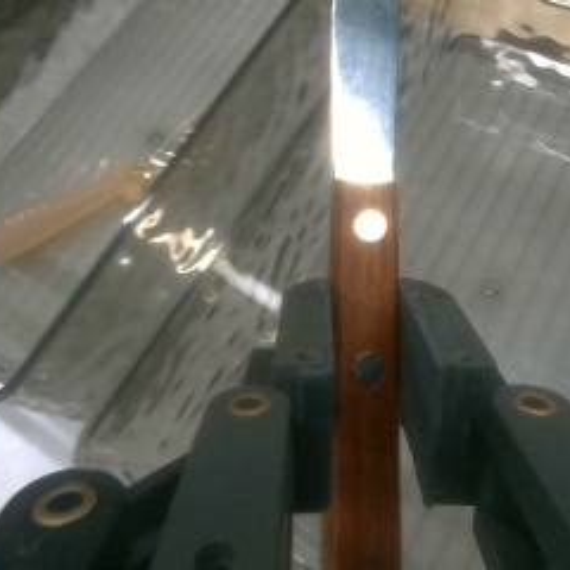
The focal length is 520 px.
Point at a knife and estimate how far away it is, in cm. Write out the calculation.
Pixel: (362, 528)
Opposite edges: (333, 285), (397, 285)
Span in the image = 397 - 333 = 64 px
Physical span: about 1.1 cm
Depth = focal length * physical span / span in the image = 520 * 1.1 / 64 = 8.9 cm
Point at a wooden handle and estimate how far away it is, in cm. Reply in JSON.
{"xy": [5, 238], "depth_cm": 24.2}
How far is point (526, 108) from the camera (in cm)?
25.0
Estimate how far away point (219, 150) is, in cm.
18.9
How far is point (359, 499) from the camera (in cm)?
8.3
